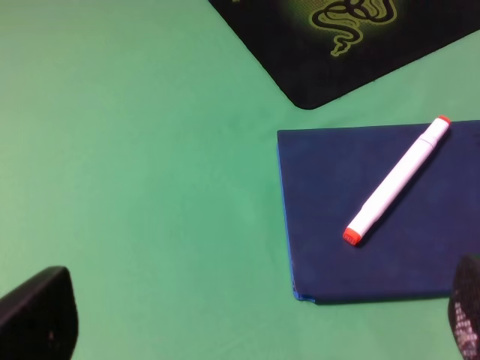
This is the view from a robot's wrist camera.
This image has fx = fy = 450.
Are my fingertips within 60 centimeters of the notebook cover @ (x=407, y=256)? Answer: Yes.
